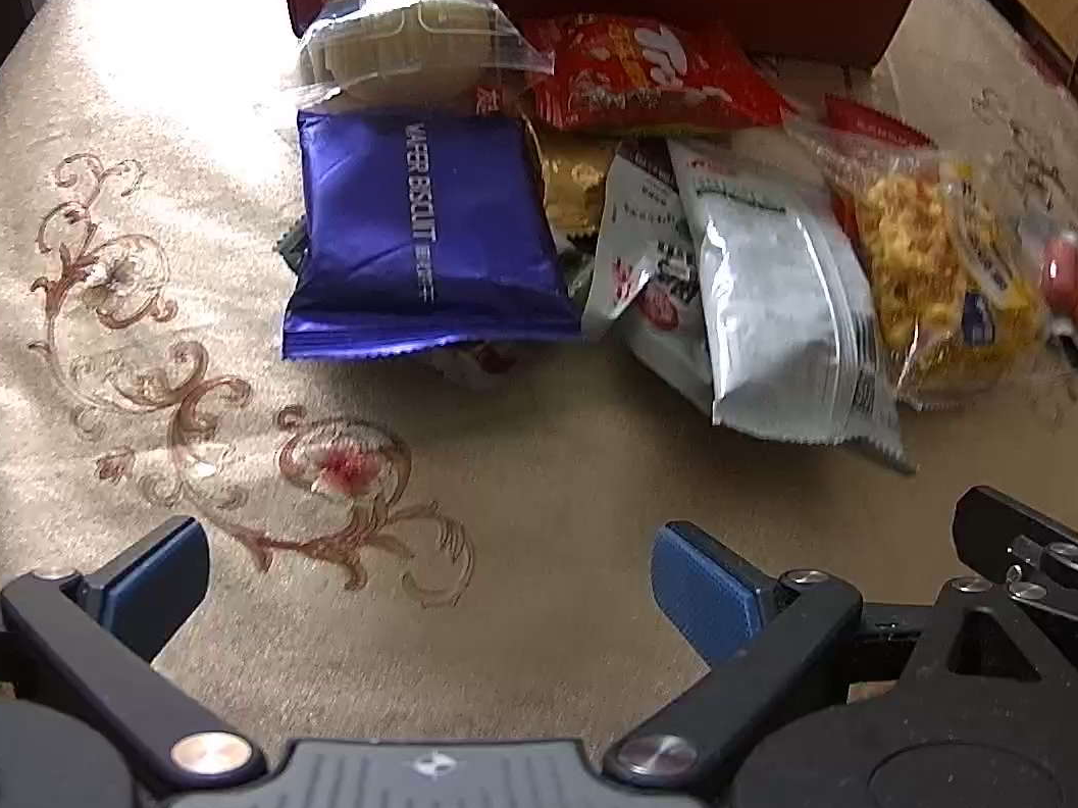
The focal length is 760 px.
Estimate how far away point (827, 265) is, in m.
0.20
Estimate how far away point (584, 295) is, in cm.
21.1
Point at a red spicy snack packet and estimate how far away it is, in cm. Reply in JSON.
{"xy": [627, 74], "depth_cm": 26.1}
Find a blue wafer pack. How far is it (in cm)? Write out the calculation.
Location: (428, 240)
Edge pixels: (307, 235), (548, 229)
Span in the image = √((548 - 307)² + (235 - 229)²) = 241 px
True span ≈ 6.7 cm
Distance = focal length × true span / span in the image = 760 × 6.7 / 241 = 21.1 cm
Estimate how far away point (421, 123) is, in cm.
23.2
